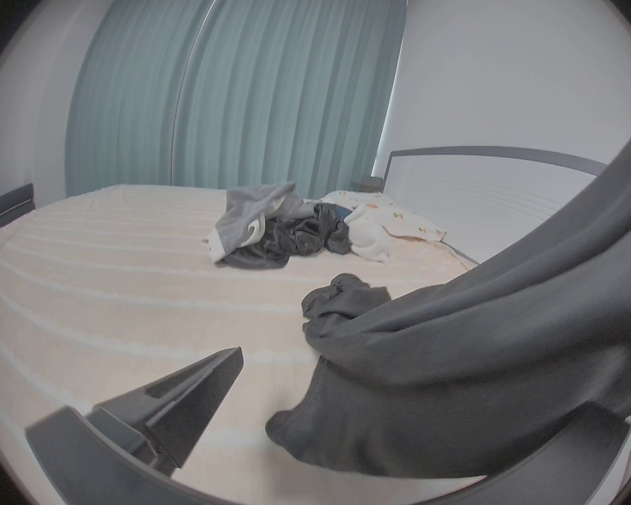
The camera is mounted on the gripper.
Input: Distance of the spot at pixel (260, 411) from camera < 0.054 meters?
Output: No.
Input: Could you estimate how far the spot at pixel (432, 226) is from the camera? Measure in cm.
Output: Somewhere near 73.9 centimeters.
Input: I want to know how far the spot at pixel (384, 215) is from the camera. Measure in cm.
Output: About 70.3 centimeters from the camera.
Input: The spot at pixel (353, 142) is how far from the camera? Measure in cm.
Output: I'd estimate 145.7 centimeters.
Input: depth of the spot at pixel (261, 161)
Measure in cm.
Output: Estimated at 140.5 centimeters.
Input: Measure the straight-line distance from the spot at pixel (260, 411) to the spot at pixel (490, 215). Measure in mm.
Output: Roughly 780 millimeters.
